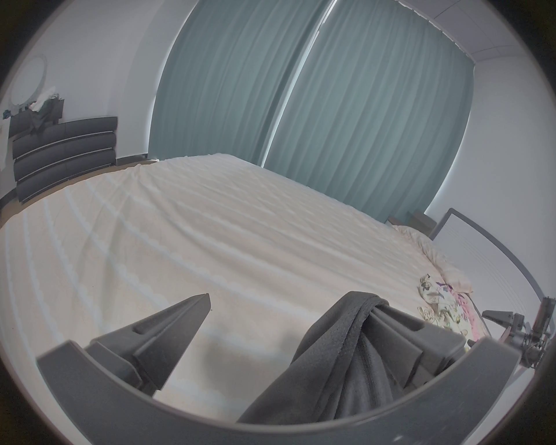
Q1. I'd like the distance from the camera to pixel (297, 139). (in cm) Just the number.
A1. 121.5

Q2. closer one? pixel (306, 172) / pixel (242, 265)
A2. pixel (242, 265)

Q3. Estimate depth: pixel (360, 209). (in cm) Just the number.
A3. 138.6

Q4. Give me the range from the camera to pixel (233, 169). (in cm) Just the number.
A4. 78.1

